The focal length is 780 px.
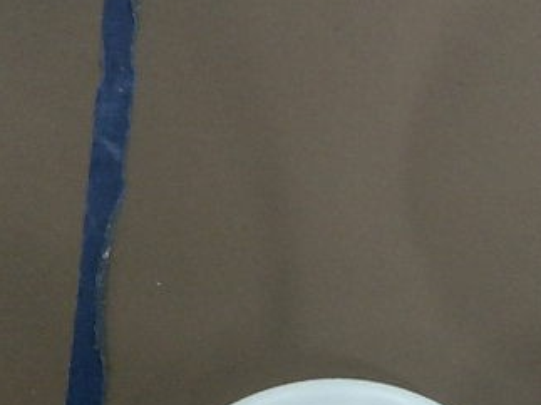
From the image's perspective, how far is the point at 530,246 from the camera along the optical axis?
0.639ft

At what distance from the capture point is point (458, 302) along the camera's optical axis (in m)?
0.19

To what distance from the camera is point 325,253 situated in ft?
0.65

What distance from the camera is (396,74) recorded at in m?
0.20

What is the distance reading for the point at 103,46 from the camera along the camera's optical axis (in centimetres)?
20.7

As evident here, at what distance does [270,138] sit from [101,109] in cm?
4.4

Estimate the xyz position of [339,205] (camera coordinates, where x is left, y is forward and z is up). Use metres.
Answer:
(-0.018, 0.199, -0.001)

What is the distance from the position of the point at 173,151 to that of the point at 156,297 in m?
0.04

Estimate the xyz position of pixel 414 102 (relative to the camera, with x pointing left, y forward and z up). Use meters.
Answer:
(-0.038, 0.202, 0.026)

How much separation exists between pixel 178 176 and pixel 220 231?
0.059 feet

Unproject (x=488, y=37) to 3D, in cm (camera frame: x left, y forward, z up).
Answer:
(-5.7, 20.3, 4.3)

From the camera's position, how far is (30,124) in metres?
0.20

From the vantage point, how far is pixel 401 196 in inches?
7.80

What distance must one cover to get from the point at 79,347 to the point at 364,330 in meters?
0.07

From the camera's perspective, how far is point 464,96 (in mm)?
201

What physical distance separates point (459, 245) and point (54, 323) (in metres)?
0.10

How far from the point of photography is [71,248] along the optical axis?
0.20m

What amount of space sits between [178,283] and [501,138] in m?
0.09
